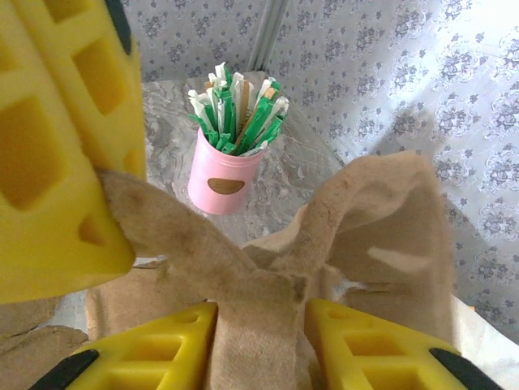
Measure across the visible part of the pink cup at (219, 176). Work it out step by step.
Physical size ≈ 9.8 cm
Edges: (191, 167), (249, 186)
Size in the image = √((249 − 191)² + (186 − 167)²) = 61 px
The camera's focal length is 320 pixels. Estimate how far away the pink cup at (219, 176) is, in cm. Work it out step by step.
Distance from the camera = focal length × physical size / size in the image = 320 × 9.8 / 61 = 51.4 cm
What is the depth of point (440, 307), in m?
0.112
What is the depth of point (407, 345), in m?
0.064
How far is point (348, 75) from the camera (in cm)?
67.3
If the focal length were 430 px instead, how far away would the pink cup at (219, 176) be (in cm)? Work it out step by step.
Distance from the camera = focal length × physical size / size in the image = 430 × 9.8 / 61 = 69.1 cm
